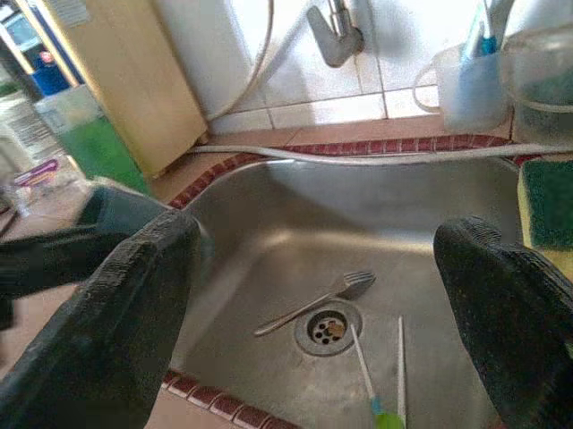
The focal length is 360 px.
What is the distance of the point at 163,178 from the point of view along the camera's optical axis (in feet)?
1.82

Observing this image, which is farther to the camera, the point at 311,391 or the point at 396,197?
the point at 396,197

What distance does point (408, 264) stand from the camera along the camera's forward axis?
466 millimetres

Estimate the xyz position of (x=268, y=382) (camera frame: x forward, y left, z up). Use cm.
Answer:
(40.1, 2.2, -19.4)

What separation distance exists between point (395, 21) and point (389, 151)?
149 millimetres

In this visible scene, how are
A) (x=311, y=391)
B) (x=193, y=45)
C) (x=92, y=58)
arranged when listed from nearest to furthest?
(x=311, y=391) < (x=92, y=58) < (x=193, y=45)

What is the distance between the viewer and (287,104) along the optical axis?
550mm

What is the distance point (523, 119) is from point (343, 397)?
1.031 ft

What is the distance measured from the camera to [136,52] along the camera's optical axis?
0.50 m

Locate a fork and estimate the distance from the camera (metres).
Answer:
(312,299), 0.483 metres

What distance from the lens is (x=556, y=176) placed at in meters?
0.25

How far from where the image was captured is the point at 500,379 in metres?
0.07

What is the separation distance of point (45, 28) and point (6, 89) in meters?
0.29

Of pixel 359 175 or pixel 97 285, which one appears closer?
pixel 97 285

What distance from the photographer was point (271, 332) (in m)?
0.45

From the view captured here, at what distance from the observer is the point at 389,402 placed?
0.34 metres

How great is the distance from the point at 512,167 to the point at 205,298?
0.40 metres

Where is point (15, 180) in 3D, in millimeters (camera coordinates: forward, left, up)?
(613, 468, 50)
